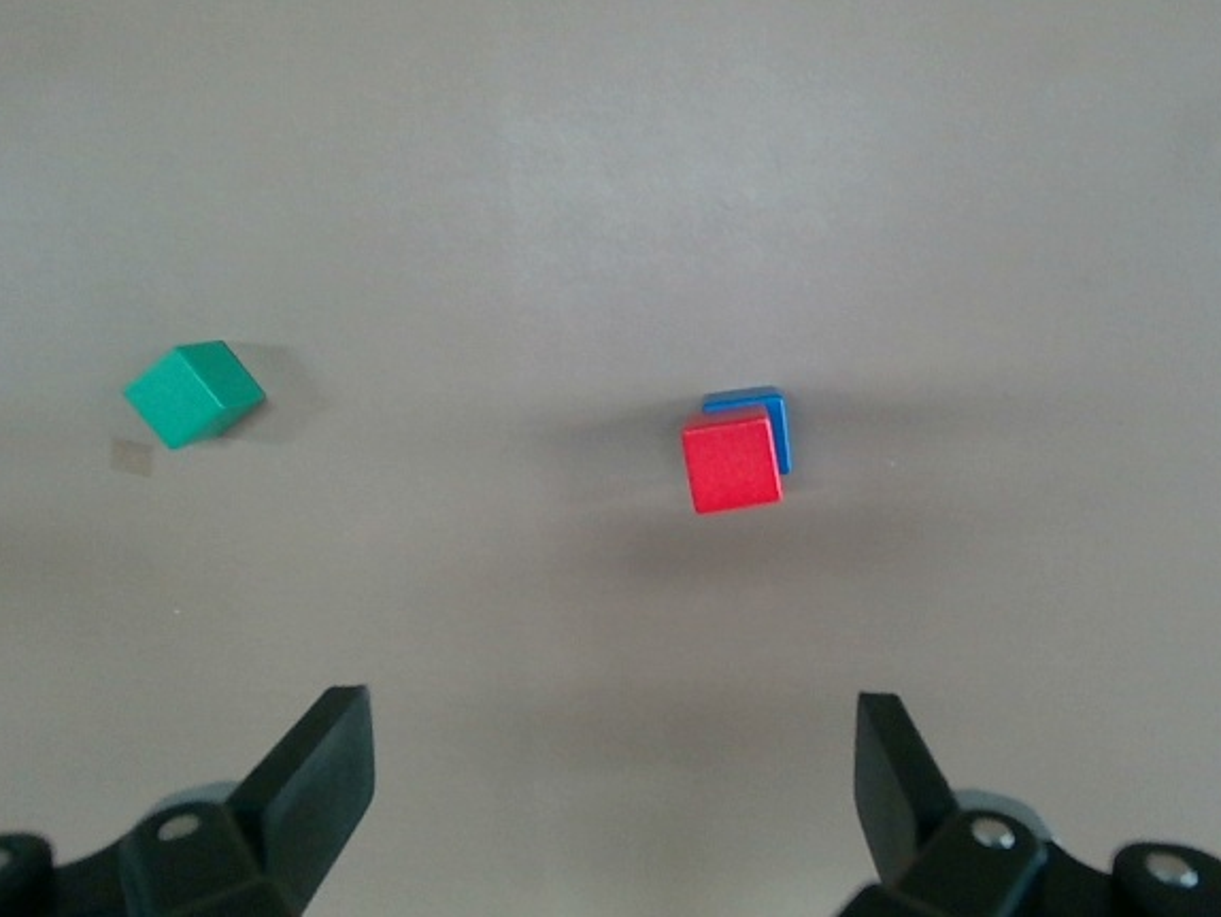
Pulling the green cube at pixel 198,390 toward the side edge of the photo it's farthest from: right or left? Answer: right
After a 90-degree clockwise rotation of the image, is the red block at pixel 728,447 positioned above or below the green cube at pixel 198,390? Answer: below
